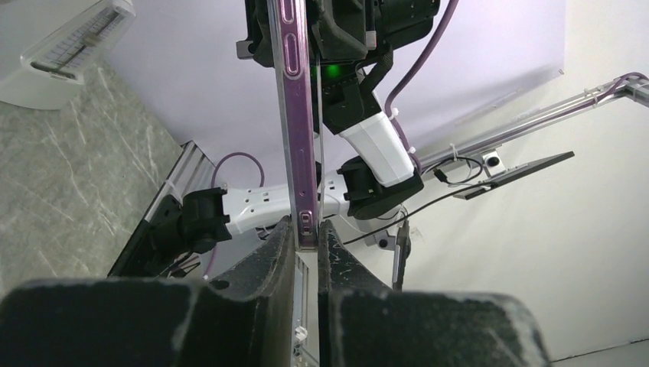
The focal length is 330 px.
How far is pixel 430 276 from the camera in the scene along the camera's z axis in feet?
4.572

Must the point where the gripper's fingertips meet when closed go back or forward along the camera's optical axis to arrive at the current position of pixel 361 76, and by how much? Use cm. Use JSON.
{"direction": "forward", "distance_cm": 15.6}

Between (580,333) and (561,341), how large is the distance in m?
0.111

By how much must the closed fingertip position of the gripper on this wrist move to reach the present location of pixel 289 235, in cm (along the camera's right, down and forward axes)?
(-0.6, 0.1, -3.0)

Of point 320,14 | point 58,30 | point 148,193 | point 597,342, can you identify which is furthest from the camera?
point 597,342

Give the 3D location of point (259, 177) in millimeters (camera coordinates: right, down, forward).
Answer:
(-162, -22, 838)

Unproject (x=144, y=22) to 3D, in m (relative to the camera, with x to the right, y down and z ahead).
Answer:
(-0.334, -0.304, 0.608)

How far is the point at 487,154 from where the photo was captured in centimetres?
77.0

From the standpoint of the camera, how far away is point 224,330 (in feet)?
0.127

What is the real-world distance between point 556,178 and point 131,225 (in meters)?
1.214

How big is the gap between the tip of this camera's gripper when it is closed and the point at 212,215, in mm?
383

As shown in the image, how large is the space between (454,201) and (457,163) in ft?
1.243

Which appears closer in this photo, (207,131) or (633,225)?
(207,131)

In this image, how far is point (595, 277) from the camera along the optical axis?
1445mm

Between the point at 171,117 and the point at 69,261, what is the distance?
1.286 feet

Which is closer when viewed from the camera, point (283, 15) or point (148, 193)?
point (283, 15)

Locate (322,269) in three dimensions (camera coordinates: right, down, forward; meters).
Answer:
(0.000, 0.023, 0.091)

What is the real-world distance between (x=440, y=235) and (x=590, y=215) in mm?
549

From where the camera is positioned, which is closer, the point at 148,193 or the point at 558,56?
the point at 148,193

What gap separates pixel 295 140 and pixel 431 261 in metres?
1.331

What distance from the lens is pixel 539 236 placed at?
4.138 feet

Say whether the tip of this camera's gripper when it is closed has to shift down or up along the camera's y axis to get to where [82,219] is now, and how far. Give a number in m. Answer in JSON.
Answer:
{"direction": "down", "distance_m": 0.030}

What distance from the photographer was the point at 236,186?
859mm

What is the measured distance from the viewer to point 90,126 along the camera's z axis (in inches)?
20.77

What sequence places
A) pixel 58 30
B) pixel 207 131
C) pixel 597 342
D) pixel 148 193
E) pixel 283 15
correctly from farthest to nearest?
pixel 597 342, pixel 207 131, pixel 148 193, pixel 58 30, pixel 283 15

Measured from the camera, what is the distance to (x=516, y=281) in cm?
144.9

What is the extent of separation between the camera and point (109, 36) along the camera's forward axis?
421 millimetres
